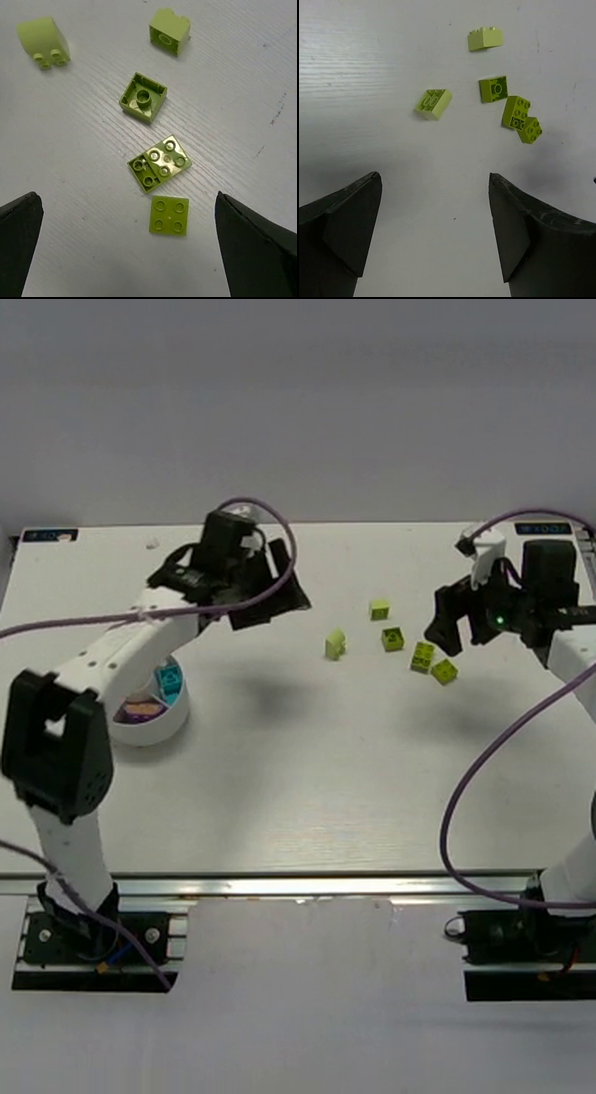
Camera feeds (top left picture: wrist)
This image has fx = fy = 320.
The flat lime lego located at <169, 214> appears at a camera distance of 27.5 cm.
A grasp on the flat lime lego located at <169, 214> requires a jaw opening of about 3.1 cm.
